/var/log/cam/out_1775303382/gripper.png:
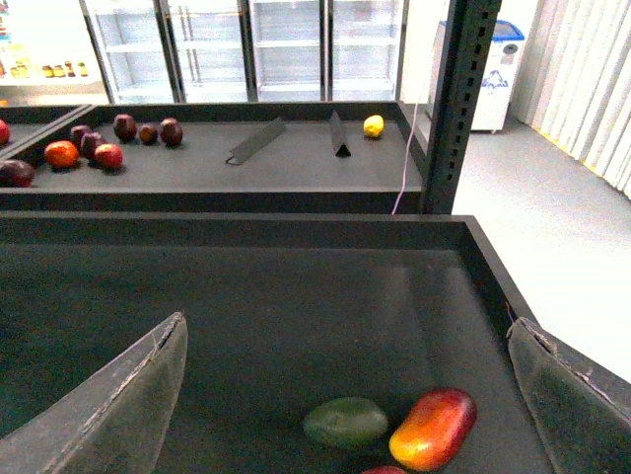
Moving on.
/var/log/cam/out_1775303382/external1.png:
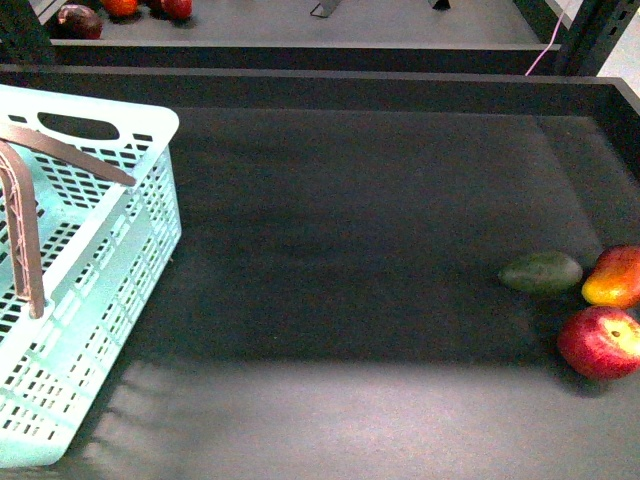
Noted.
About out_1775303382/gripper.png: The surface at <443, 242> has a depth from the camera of 80.5 cm.
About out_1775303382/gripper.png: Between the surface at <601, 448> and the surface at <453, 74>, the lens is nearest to the surface at <601, 448>.
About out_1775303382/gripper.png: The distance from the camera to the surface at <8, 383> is 55.2 cm.
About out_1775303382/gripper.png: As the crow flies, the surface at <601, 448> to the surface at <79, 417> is 9.3 cm.
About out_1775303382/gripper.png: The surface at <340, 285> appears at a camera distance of 72.5 cm.
